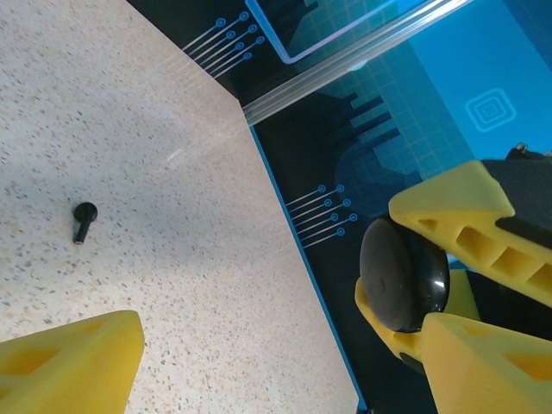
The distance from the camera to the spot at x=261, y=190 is 667 millimetres.
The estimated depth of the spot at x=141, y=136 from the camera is 361 millimetres.
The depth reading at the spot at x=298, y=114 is 831 millimetres.
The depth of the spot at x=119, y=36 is 414 millimetres.
